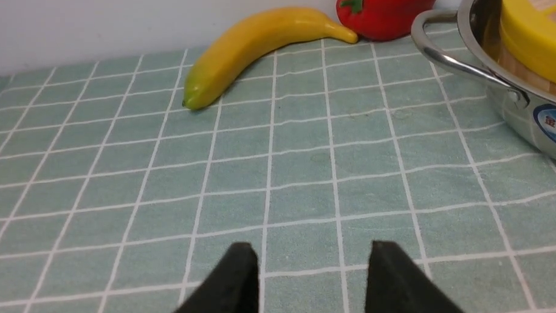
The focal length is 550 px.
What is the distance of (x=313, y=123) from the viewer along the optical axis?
408mm

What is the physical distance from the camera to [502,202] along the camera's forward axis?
12.30 inches

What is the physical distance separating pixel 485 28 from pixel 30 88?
40.8cm

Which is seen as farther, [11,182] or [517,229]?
[11,182]

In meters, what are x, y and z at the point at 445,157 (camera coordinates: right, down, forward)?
(0.109, 0.001, 0.351)

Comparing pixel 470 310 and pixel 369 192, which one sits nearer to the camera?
pixel 470 310

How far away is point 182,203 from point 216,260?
0.195 ft

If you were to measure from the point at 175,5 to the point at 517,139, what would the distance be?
1.097 feet

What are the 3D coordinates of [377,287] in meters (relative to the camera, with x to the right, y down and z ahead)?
(0.019, 0.024, 0.103)

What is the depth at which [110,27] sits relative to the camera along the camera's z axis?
539mm

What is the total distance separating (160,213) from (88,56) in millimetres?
270

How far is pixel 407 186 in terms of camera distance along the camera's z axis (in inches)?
13.29

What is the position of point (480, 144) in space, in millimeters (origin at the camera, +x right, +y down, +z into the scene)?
(133, -8, 356)

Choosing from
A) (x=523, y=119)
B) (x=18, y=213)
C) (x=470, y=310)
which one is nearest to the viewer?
(x=470, y=310)

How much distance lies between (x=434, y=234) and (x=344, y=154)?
93mm

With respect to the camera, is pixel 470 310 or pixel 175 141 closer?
pixel 470 310

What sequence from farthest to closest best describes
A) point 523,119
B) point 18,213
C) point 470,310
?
point 18,213, point 523,119, point 470,310

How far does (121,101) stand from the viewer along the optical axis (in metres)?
0.48

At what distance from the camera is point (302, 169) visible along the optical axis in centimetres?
36.6

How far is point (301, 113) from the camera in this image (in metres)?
0.42

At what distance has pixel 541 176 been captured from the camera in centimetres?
32.4

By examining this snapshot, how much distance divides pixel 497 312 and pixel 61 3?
0.46m

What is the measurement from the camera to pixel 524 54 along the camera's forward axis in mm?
317
